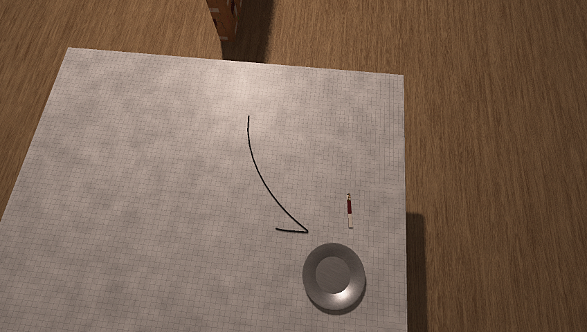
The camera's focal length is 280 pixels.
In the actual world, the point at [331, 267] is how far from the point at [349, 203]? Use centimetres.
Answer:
approx. 19 centimetres
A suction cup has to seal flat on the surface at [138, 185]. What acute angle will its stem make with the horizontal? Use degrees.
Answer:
approx. 90 deg
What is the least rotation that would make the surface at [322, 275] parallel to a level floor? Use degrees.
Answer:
approx. 0 deg
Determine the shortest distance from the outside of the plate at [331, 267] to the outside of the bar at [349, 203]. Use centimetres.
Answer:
approx. 5 centimetres
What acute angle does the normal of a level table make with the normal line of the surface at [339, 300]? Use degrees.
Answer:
approx. 21 deg
